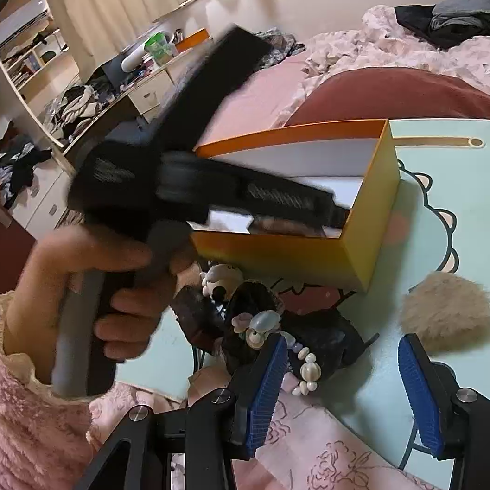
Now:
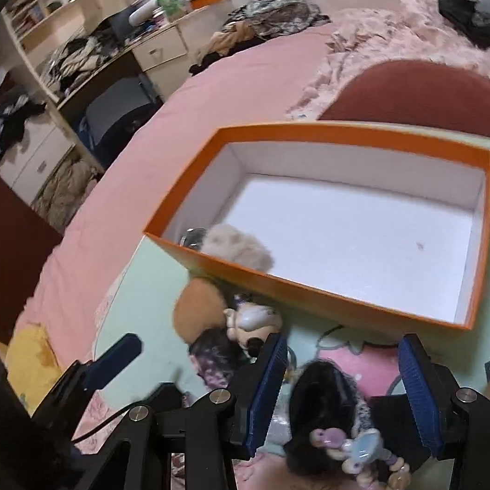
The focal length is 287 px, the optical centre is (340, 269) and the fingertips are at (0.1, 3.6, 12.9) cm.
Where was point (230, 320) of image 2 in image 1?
[204, 280]
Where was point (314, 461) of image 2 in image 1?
[241, 356]
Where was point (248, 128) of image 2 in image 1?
[220, 142]
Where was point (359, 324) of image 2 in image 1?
[294, 267]
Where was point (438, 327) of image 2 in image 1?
[330, 249]
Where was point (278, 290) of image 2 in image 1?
[233, 248]
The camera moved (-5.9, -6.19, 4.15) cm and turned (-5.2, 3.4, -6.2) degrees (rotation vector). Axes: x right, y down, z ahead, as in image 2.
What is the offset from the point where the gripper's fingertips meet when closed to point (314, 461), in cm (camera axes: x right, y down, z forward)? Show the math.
Same point in image 1: (241, 356)
Lens distortion: too large to triangulate
Depth by eye ≈ 11.4 cm
Right of the camera ≈ -1.3 cm
Down from the camera ≈ 9.2 cm
From the fingertips = (right, down, depth) - fingertips = (-1.3, 9.2, 11.4) - (0.1, 3.6, 12.9) = (-1.4, 5.6, -1.5) cm
If I closed now, would that point be between the fingertips? no
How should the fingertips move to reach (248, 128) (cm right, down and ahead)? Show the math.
Same point in image 1: (220, 142)
Lens distortion: too large to triangulate
Depth by eye ≈ 22.5 cm
Right of the camera ≈ -8.3 cm
Down from the camera ≈ -12.7 cm
From the fingertips = (right, down, depth) - fingertips = (-8.3, -12.7, 22.5) - (0.1, 3.6, 12.9) = (-8.4, -16.3, 9.6) cm
If I closed now, would that point be between the fingertips? no
